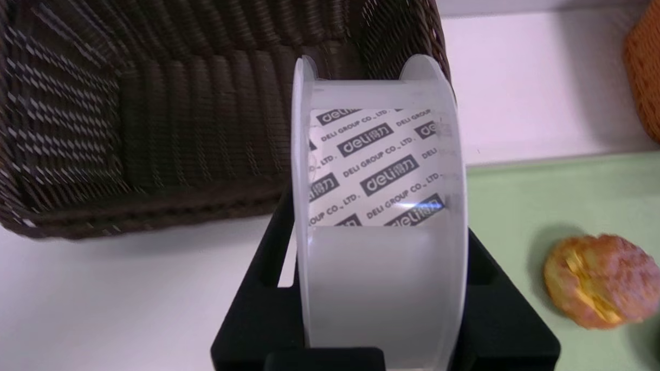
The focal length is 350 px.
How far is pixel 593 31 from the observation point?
1.207 ft

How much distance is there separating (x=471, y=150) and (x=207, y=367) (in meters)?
0.305

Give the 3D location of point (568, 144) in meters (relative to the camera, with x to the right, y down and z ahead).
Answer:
(0.233, -0.040, 0.338)

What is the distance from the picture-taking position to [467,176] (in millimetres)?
327

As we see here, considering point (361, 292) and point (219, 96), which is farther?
point (219, 96)

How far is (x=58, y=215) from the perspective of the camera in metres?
0.210

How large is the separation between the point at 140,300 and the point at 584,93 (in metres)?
0.467

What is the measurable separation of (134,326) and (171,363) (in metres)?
0.044

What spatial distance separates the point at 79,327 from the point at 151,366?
7.0 centimetres

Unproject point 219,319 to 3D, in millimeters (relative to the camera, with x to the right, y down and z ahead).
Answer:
(-94, 114, 294)

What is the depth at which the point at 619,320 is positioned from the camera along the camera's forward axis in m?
0.263

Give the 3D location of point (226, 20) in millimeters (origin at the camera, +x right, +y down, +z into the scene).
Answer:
(-89, -141, 300)

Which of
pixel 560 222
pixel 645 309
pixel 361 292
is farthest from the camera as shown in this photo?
pixel 560 222

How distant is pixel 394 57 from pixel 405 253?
23.5 cm

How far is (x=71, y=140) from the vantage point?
26.2cm

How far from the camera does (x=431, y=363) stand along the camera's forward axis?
7.9cm

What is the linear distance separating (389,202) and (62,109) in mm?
287

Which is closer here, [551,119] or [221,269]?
[221,269]

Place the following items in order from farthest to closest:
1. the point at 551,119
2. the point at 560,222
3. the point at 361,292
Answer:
the point at 551,119 → the point at 560,222 → the point at 361,292

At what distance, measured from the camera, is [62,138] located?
0.255 meters

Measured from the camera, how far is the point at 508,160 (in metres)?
0.333

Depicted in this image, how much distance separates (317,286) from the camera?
0.074 m
